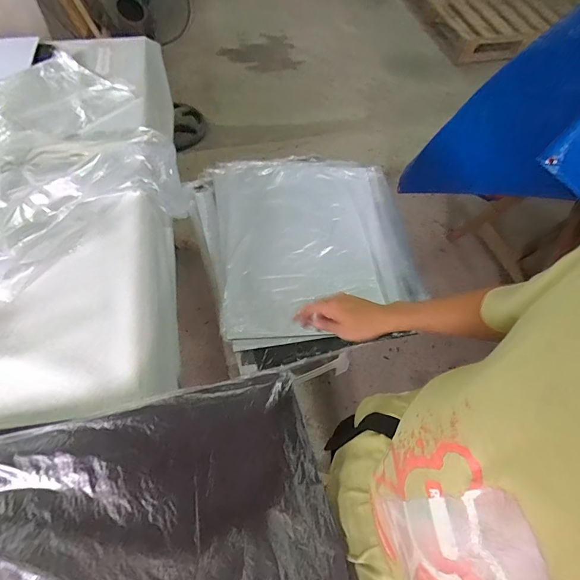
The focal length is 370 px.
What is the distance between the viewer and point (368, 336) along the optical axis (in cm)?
49.3

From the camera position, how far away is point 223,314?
770mm

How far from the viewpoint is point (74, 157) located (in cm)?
66.8

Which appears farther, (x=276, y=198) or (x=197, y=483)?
(x=276, y=198)

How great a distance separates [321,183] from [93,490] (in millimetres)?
810

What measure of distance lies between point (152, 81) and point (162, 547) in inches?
37.69

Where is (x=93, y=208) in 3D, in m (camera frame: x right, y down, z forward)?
(-0.326, -0.136, 0.617)

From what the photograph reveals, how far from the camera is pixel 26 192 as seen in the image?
58.1 cm

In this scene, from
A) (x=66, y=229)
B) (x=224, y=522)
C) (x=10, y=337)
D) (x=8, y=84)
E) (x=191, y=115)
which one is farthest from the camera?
(x=191, y=115)

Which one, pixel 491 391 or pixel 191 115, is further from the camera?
pixel 191 115

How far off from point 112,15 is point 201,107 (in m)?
0.643

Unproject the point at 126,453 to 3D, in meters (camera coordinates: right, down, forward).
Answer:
(-0.186, 0.186, 0.425)

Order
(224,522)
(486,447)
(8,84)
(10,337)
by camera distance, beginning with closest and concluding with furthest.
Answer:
(486,447), (224,522), (10,337), (8,84)

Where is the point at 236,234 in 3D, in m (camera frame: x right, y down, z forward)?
(-0.125, -0.130, 0.872)

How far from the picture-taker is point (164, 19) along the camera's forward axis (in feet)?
4.812

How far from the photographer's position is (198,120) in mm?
1968

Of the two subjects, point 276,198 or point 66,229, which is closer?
point 66,229

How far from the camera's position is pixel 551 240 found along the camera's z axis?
4.396ft

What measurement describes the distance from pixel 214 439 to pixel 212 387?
6.6 cm

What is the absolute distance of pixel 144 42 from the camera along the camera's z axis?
88.9 centimetres

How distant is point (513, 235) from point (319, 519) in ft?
4.580

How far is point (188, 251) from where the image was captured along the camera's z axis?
1499 mm

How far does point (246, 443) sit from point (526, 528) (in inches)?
12.46
